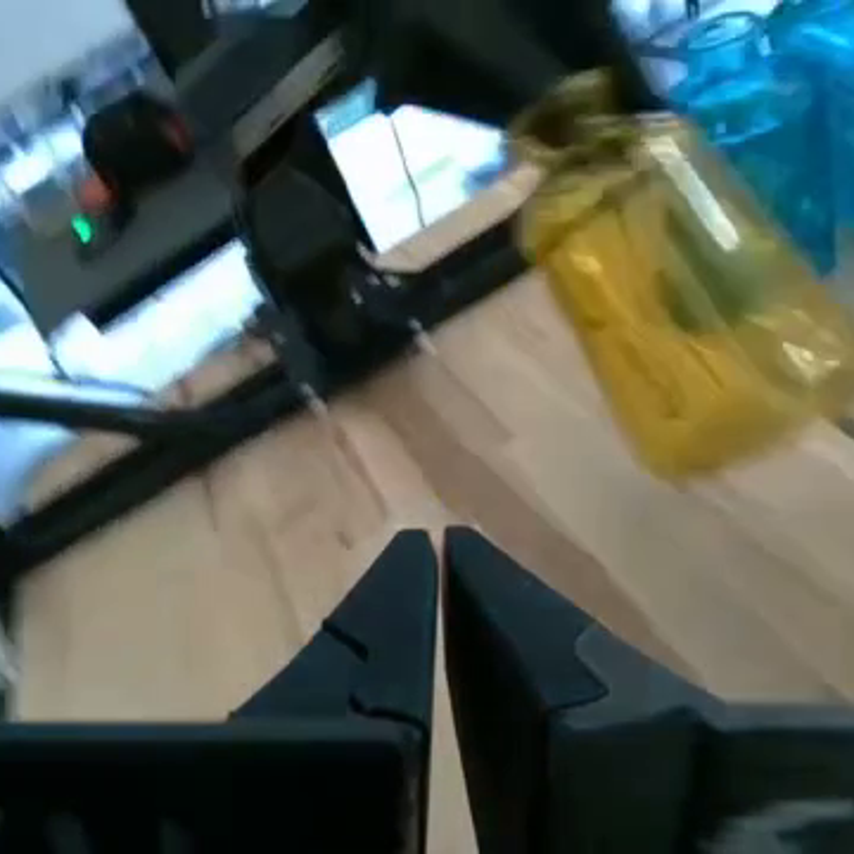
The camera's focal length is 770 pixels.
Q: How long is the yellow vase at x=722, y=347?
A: 0.112 m
